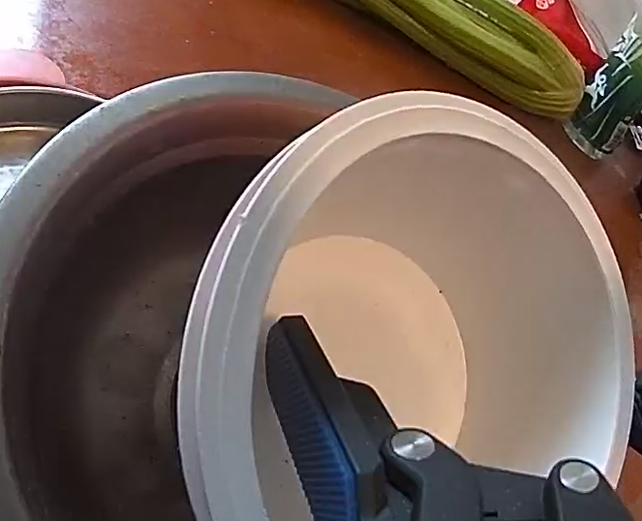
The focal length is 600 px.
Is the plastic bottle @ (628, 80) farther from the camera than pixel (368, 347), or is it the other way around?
The plastic bottle @ (628, 80)
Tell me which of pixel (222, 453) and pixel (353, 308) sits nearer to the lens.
Pixel (222, 453)
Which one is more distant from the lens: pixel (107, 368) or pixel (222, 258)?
Pixel (107, 368)
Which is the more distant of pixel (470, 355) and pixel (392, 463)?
Pixel (470, 355)
